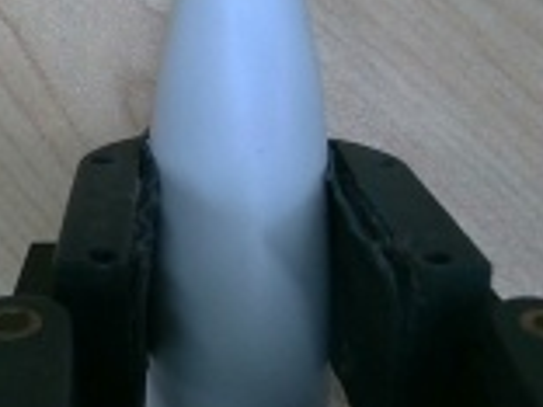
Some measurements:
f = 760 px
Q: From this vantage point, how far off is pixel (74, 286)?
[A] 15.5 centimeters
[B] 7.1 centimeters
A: [B] 7.1 centimeters
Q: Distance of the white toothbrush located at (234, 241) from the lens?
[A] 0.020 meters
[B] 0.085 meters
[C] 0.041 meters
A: [B] 0.085 meters
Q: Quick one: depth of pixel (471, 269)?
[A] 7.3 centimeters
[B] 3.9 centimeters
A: [A] 7.3 centimeters
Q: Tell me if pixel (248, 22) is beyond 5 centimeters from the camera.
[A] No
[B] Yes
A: [B] Yes
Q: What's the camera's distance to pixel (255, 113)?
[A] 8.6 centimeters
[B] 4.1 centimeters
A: [A] 8.6 centimeters
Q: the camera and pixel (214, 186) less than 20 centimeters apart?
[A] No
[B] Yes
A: [B] Yes
